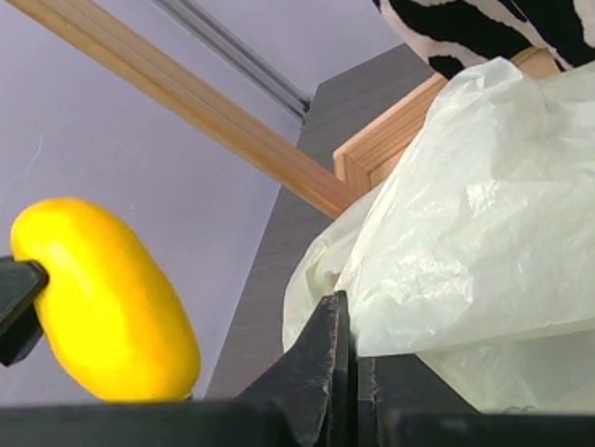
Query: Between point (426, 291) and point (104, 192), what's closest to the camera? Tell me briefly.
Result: The nearer one is point (426, 291).
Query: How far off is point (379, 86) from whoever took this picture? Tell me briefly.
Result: It's roughly 87.0 cm from the lens.
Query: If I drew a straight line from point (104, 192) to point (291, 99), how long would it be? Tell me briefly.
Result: About 35.7 cm.
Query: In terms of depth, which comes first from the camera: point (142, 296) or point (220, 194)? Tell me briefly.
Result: It's point (142, 296).
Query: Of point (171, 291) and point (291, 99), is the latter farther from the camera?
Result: yes
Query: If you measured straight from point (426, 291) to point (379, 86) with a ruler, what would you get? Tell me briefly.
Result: Looks like 78.1 cm.
